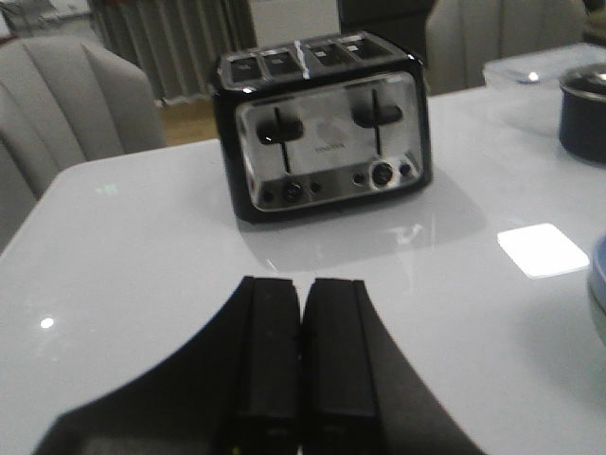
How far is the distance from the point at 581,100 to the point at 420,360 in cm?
43.2

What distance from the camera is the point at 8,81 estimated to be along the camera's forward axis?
4.457ft

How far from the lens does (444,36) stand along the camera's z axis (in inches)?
63.03

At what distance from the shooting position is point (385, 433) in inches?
2.65

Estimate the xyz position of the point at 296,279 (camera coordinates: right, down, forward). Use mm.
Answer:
(-7, 78, 497)

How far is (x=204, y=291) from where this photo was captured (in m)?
0.50

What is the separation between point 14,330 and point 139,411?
1.687ft

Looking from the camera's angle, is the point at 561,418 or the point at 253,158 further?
the point at 253,158

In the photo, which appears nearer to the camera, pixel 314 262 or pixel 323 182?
pixel 314 262

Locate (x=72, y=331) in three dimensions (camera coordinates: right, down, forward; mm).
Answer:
(-233, 126, 472)

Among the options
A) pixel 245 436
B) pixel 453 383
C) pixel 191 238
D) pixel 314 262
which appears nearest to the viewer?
pixel 245 436

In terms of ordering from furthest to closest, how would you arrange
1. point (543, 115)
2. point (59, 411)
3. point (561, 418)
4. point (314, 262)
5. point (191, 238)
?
point (543, 115), point (191, 238), point (314, 262), point (59, 411), point (561, 418)

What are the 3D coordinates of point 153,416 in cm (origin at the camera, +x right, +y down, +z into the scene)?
(-2.1, 2.9, 6.4)

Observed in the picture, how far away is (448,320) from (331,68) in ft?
1.01

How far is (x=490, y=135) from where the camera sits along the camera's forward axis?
0.76 metres

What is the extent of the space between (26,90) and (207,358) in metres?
1.59

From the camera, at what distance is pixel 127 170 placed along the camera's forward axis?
2.748ft

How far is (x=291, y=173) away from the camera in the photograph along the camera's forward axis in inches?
22.38

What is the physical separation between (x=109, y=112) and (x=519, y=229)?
4.655ft

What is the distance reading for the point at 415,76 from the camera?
535 mm

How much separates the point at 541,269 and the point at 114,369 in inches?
16.22

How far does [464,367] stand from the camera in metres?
0.37

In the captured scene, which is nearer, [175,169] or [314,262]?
[314,262]
